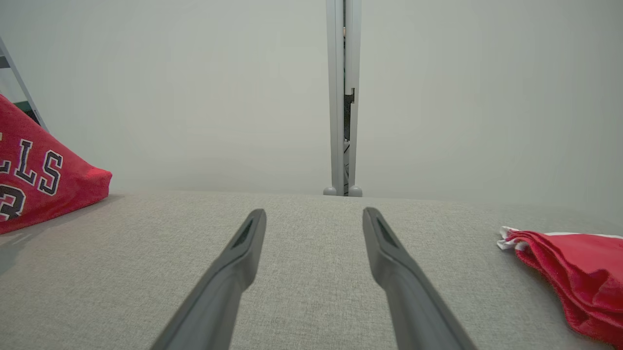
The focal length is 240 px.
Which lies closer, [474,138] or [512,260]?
[512,260]

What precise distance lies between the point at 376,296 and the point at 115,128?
89.0 centimetres

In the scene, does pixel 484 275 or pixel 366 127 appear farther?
pixel 366 127

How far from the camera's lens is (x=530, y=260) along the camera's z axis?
22.0 cm

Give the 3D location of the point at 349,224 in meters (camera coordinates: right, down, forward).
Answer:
(0.050, 0.064, 0.313)

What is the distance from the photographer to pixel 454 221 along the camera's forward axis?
313 mm

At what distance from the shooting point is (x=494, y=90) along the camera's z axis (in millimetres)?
522

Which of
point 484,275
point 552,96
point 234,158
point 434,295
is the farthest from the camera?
point 234,158

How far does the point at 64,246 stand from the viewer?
0.299 meters

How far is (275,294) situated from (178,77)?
0.642m

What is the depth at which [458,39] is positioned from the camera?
1.623 ft

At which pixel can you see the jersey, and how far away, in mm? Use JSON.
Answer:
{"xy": [39, 184], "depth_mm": 353}

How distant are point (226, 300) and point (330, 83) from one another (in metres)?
0.576

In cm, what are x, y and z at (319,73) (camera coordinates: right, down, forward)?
(2.1, -24.0, 57.3)

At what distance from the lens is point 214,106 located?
25.73 inches

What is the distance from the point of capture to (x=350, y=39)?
53.7 centimetres

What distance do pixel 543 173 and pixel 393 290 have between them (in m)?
0.741

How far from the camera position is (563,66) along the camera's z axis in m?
0.472
